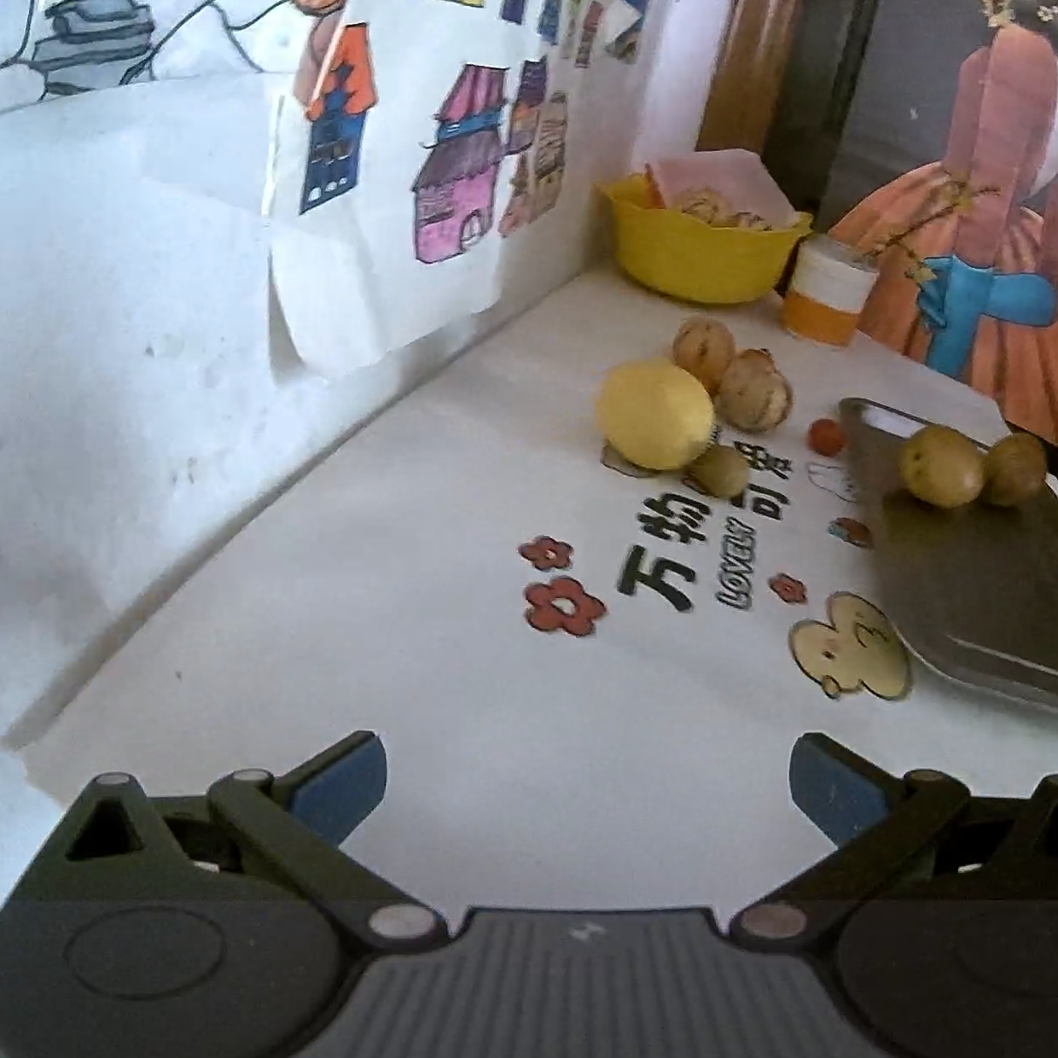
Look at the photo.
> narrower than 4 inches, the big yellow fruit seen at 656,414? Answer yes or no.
yes
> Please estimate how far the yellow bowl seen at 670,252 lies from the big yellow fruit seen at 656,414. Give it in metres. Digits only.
0.314
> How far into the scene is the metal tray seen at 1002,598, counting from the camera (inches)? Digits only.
12.1
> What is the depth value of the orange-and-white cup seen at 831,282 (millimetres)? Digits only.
517
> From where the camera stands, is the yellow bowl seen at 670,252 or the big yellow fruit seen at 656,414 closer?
big yellow fruit
